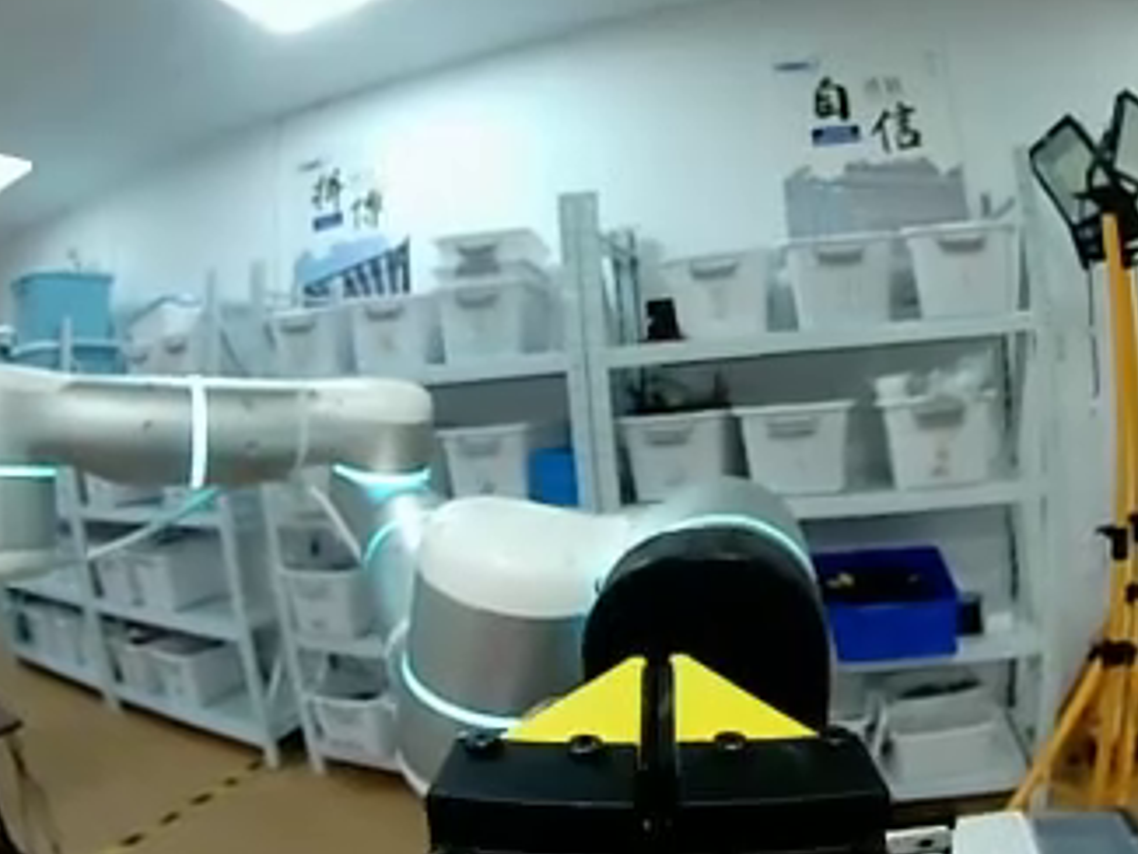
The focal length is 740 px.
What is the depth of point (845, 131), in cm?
227.2
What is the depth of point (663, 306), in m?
2.129
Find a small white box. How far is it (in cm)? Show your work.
Pixel: (674, 453)
Edges: (633, 459), (734, 447)
Apparent span = √((734 - 633)² + (459 - 447)²) = 102 px
Physical span ≈ 26.5 cm
Distance from the camera = focal length · physical span / apparent span = 740 · 26.5 / 102 = 192.3 cm
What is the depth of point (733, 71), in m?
2.354
